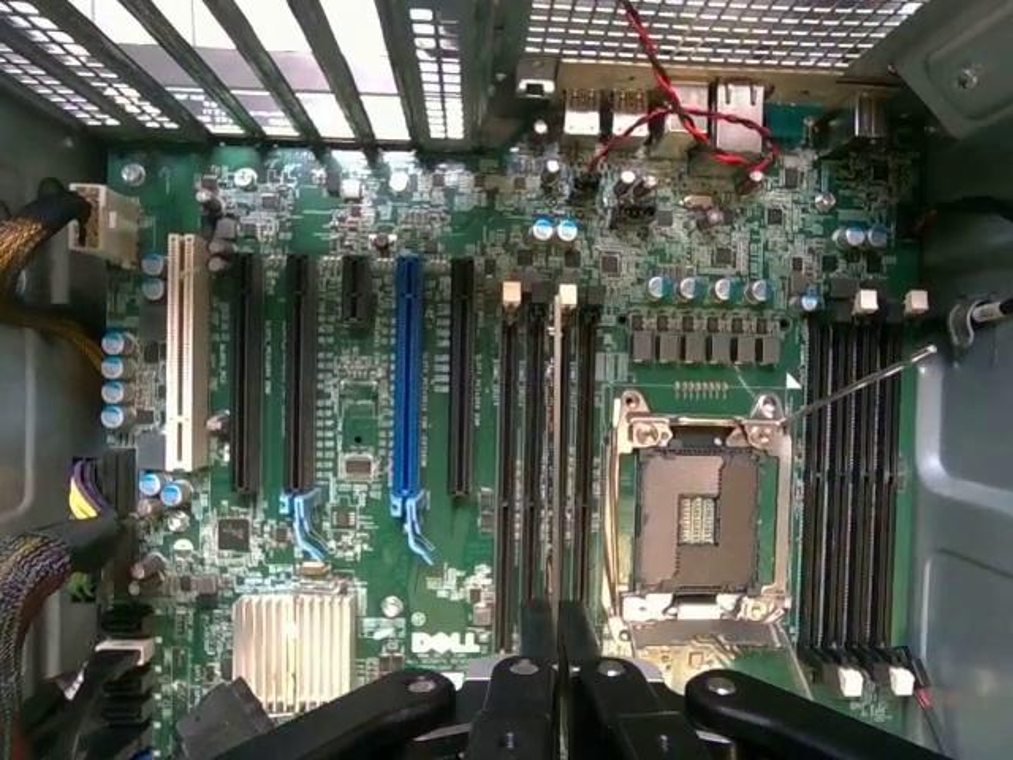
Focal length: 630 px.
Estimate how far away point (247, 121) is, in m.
0.220
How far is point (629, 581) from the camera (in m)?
0.250
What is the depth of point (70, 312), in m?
0.222
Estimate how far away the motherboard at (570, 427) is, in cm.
25.2
